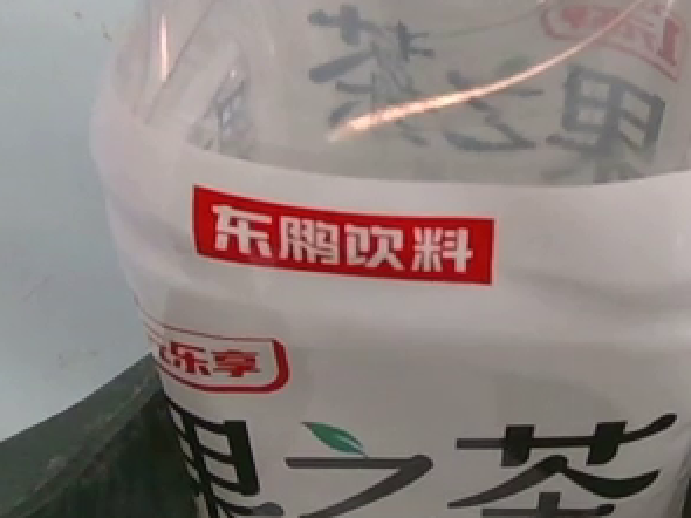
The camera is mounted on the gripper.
Of pixel (26, 108) and pixel (631, 352), the shallower in depth is pixel (631, 352).
The camera depth at the wide bottle at (443, 259) is 9 centimeters.
The camera's distance to pixel (624, 341) comes out to 10 centimeters.
The distance between the lens and pixel (582, 491) is 11 centimeters.
The 3D distance between pixel (631, 352) and the wide bottle at (443, 259) comes to 2 centimeters.
